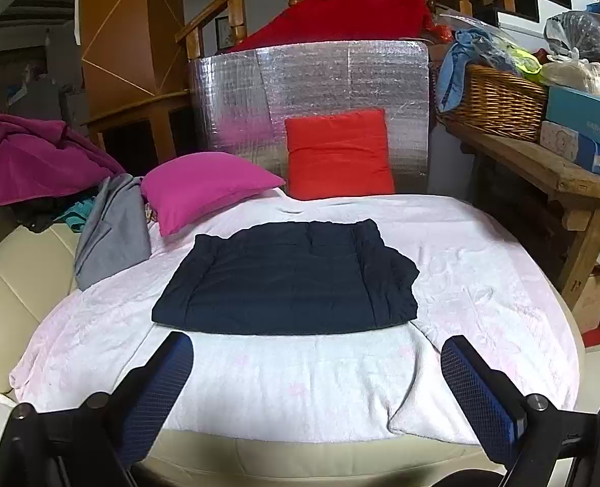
**How far does the point at (164, 94) lie from the point of view of this shot?**
39.3 inches

**Let me know the depth of the point at (385, 187).**
42.5 inches

**the depth at the point at (410, 66)?**
39.4 inches

